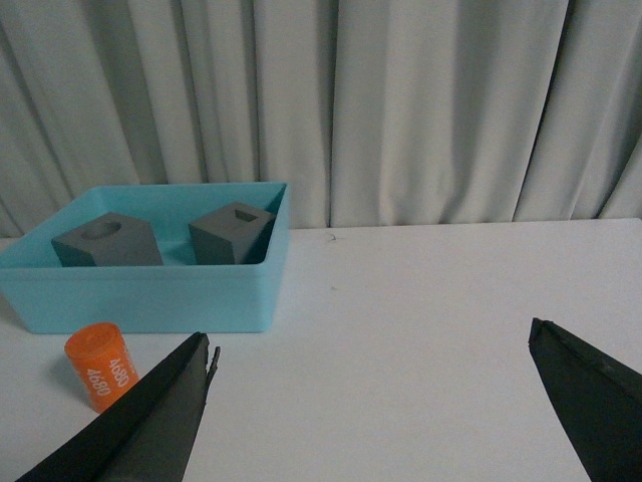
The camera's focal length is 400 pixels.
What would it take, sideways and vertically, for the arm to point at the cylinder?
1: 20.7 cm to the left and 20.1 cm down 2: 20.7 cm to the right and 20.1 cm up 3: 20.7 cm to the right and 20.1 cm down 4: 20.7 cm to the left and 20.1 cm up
1
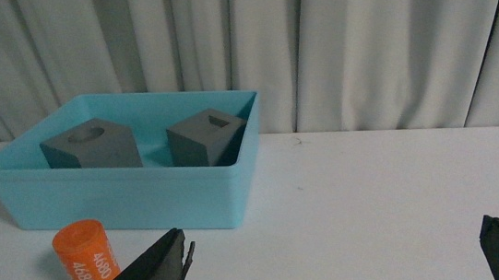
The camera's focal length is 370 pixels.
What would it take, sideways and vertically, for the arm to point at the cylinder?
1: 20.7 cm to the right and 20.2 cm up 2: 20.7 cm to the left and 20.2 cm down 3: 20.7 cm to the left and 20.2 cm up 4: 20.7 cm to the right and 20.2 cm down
2
